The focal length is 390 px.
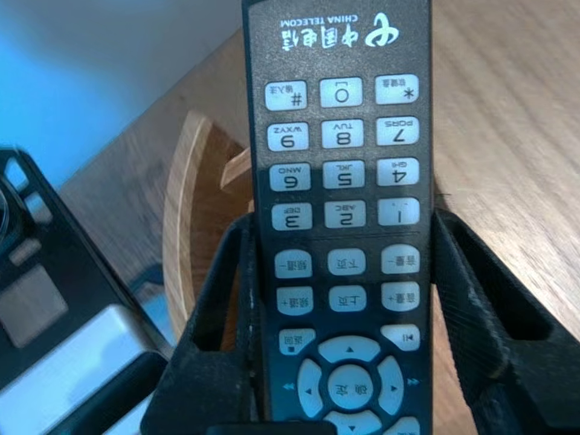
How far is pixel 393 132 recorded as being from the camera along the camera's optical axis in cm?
9.9

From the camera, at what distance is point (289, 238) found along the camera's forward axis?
0.342ft

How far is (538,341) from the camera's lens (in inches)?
2.90

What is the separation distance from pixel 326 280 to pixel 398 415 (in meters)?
0.042

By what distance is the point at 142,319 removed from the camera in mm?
362

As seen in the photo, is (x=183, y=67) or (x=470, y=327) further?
(x=183, y=67)

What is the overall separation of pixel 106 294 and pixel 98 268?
0.092 feet

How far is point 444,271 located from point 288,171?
48mm

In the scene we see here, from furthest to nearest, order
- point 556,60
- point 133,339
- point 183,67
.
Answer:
1. point 183,67
2. point 133,339
3. point 556,60

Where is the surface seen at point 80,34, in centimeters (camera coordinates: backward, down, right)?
(-67.8, -33.1, -37.8)

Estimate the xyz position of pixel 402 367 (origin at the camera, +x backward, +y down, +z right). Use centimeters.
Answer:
(-10.5, 4.1, 3.0)

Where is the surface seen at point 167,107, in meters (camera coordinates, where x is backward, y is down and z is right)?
(-1.009, -0.291, -0.324)

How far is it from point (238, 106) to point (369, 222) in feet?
2.648

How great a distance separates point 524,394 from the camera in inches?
2.57

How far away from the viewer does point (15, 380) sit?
340 millimetres

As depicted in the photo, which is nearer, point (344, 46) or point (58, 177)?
point (344, 46)

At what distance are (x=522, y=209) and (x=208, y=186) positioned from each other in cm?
18.8

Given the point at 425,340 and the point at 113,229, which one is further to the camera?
the point at 113,229

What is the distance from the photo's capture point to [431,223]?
0.342 feet

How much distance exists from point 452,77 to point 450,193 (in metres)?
0.065

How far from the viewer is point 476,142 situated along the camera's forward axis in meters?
0.210

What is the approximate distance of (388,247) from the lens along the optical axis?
0.339ft

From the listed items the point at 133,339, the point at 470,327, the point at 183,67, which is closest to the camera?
the point at 470,327
